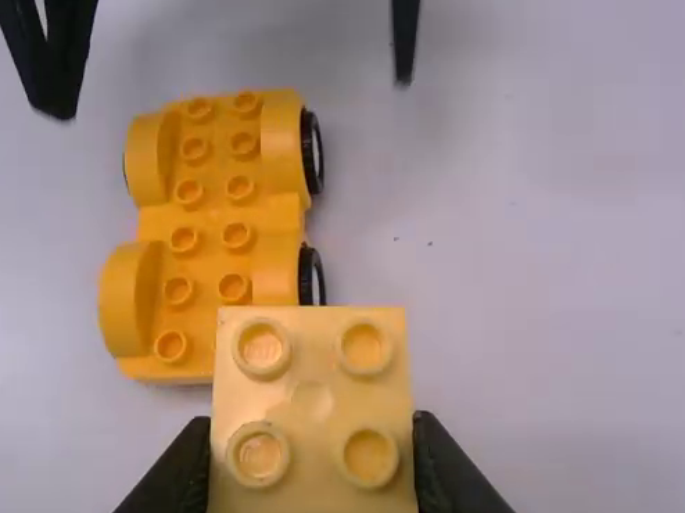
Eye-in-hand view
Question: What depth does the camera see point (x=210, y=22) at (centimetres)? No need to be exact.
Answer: approximately 23 centimetres

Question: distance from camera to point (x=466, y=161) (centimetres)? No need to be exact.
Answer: approximately 18 centimetres

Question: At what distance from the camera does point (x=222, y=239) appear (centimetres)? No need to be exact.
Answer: approximately 15 centimetres

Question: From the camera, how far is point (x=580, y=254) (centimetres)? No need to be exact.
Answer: approximately 17 centimetres

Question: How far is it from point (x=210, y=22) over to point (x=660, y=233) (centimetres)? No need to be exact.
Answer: approximately 19 centimetres

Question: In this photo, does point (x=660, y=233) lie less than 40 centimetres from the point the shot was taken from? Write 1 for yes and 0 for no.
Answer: 1

